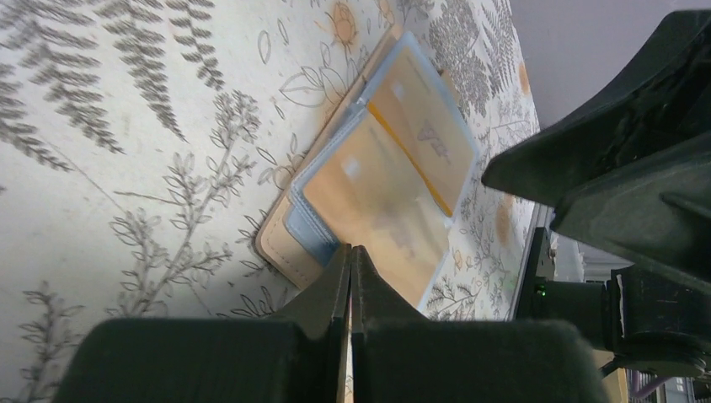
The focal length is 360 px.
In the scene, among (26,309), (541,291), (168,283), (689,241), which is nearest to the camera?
(26,309)

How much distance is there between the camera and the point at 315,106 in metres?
0.154

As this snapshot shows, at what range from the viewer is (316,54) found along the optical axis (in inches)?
6.18

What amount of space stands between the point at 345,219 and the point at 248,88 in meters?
0.063

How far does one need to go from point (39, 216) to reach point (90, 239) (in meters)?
0.011

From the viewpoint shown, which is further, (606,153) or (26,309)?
(606,153)

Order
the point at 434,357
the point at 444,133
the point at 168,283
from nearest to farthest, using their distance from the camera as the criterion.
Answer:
the point at 434,357 → the point at 168,283 → the point at 444,133

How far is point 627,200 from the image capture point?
0.113 m

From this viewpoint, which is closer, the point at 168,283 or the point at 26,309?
the point at 26,309

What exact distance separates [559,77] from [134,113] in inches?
21.90

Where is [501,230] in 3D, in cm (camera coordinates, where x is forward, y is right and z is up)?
(33.2, 13.4, -2.7)

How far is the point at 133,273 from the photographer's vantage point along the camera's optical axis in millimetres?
95

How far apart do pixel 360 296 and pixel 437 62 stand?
211mm

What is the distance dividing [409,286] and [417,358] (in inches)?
5.94

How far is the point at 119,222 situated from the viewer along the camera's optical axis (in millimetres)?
93

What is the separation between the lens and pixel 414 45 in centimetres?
21.8

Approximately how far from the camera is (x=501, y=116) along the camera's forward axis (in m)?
0.359

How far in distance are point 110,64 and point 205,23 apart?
0.114ft

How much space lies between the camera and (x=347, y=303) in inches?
3.69

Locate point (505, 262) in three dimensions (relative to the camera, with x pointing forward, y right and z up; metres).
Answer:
(0.336, 0.140, -0.057)

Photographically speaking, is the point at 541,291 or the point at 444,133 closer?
the point at 444,133

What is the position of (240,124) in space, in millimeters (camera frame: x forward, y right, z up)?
(124, -39, 26)

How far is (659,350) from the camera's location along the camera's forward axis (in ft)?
0.909
